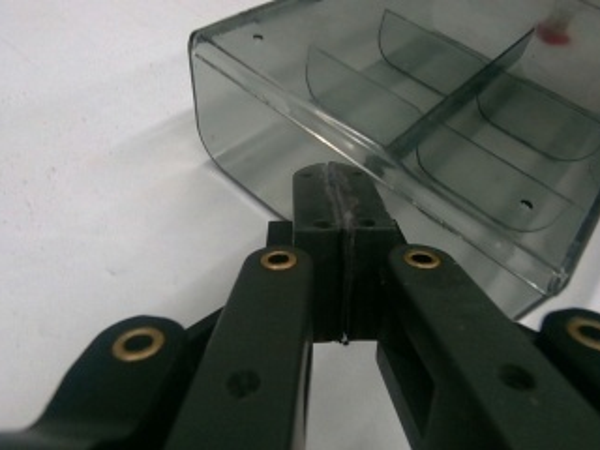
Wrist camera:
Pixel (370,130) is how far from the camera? The camera is 7.3 in from pixel (370,130).
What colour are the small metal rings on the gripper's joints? Brass or gold
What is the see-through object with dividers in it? A clear plastic compartment box
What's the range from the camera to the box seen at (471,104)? Roughly 8.1 in from the viewpoint.
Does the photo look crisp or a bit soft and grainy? A bit soft and grainy
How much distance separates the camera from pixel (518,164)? Looks like 7.3 in.
